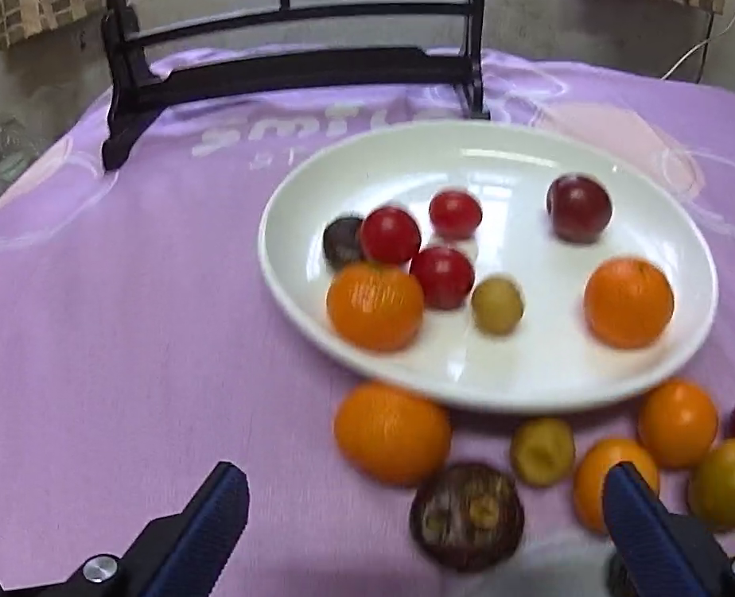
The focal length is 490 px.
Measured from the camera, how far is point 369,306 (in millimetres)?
205

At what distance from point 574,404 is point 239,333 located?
0.17 meters

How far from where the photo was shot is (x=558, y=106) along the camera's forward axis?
0.42 meters

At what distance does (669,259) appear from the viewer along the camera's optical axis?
252mm

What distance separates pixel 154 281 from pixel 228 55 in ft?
1.36

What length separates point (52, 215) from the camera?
0.35 m

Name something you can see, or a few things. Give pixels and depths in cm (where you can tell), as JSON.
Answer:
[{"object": "white plate", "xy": [591, 379]}, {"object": "dark brown fruit", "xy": [468, 516], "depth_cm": 15.2}, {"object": "purple cloth", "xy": [74, 331], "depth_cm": 25.4}]

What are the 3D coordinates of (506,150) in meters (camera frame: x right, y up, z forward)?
(0.099, 0.110, 0.339)

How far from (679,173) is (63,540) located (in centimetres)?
47.7

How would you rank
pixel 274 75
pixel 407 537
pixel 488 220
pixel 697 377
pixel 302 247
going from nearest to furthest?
pixel 407 537, pixel 697 377, pixel 302 247, pixel 488 220, pixel 274 75

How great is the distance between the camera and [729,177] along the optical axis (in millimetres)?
336

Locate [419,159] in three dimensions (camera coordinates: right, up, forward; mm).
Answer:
(35, 99, 338)

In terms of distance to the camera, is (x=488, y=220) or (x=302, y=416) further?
(x=488, y=220)

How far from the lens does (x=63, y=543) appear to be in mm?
166

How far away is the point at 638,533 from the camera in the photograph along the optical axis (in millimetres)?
82

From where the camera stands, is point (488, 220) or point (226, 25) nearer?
point (488, 220)

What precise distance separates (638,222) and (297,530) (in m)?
0.27

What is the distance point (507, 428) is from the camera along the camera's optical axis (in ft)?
0.65
